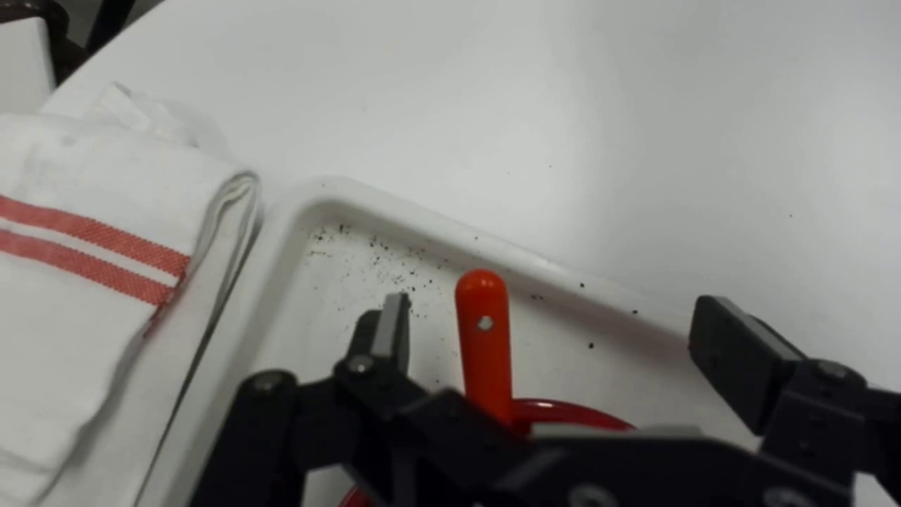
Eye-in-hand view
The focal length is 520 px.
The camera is 0.259 m above the table.
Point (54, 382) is 0.066 m above the table.
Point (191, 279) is 0.046 m above the table.
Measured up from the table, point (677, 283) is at 0.000 m.
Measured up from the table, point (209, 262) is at 0.043 m.
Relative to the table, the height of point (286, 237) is 0.032 m.
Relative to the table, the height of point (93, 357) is 0.064 m.
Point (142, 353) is 0.051 m above the table.
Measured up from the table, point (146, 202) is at 0.053 m.
